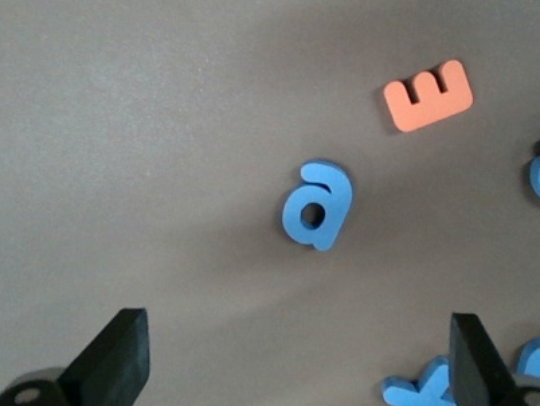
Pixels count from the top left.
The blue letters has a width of 2.4 centimetres.
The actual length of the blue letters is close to 3.4 centimetres.
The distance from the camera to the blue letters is 21.4 centimetres.
